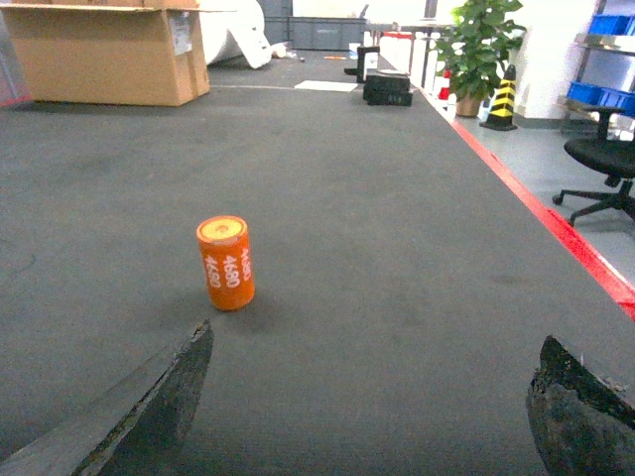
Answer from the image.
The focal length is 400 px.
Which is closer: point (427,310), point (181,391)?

point (181,391)

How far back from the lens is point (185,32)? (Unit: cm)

115.9

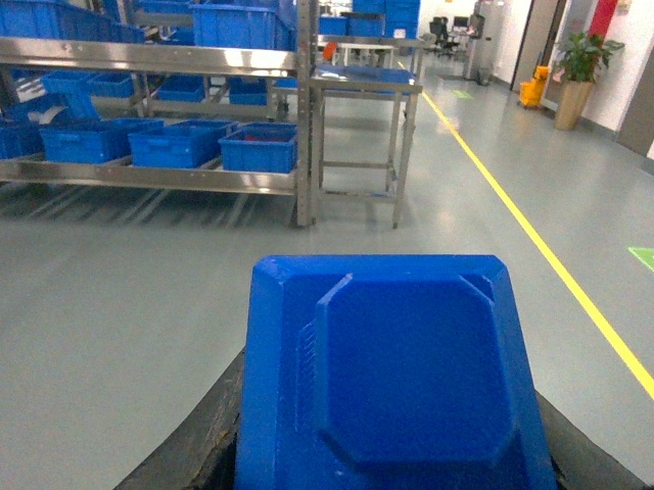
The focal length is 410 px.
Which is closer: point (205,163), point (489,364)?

point (489,364)

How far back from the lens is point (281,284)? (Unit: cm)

6.6

